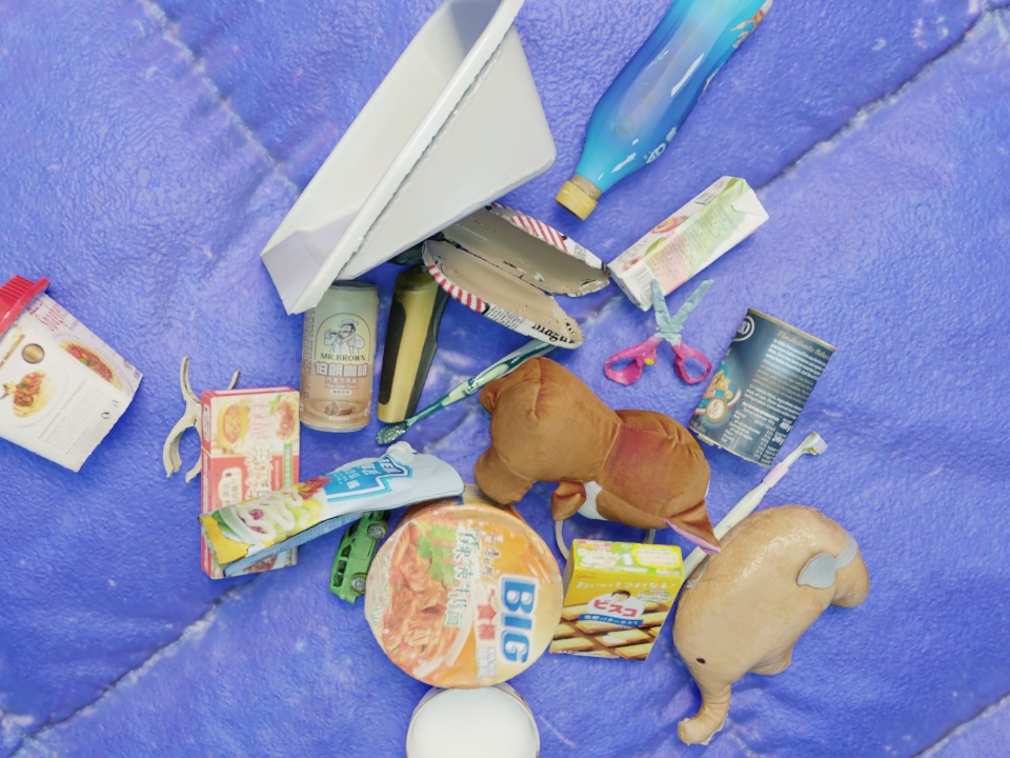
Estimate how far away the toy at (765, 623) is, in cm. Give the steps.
Endpoints: (678, 735), (866, 564)
Actual size ≈ 21.5 cm
Size in pixels = √((866 - 678)² + (735 - 564)²) = 254 px
Focal length ≈ 970 px
Depth = focal length · actual size / size in pixels = 970 · 21.5 / 254 = 82.1 cm
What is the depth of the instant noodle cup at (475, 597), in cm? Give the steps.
Endpoints: (466, 484), (465, 687)
Actual size ≈ 16.5 cm
Size in pixels = √((466 - 465)² + (687 - 484)²) = 203 px
Depth = focal length · actual size / size in pixels = 970 · 16.5 / 203 = 78.8 cm
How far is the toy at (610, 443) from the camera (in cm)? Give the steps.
Endpoints: (482, 392), (718, 550)
Actual size ≈ 22.4 cm
Size in pixels = √((718 - 482)² + (550 - 392)²) = 284 px
Depth = focal length · actual size / size in pixels = 970 · 22.4 / 284 = 76.5 cm
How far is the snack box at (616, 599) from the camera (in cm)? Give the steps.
Endpoints: (565, 582), (682, 582)
Actual size ≈ 9.6 cm
Size in pixels = 682 - 565 = 117 px
Depth = focal length · actual size / size in pixels = 970 · 9.6 / 117 = 79.6 cm
